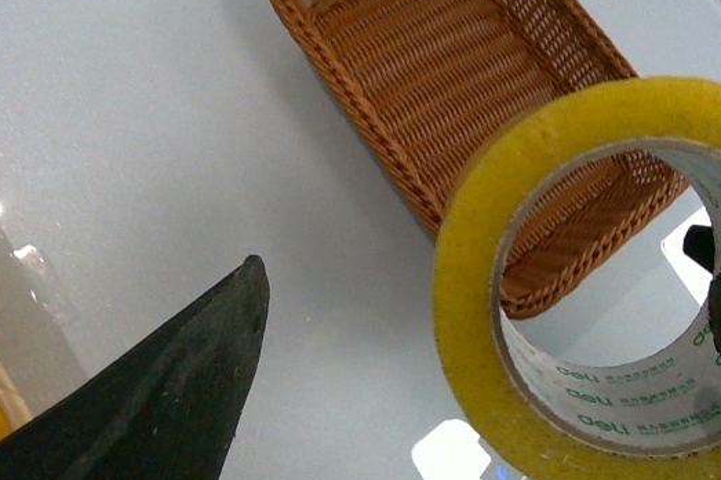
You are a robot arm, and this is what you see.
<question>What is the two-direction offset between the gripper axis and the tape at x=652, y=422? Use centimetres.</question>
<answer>The gripper should go 4.6 centimetres to the right and 5.6 centimetres down.</answer>
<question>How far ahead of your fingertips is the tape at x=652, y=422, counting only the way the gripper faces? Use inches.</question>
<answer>The tape at x=652, y=422 is 0.4 inches ahead.</answer>
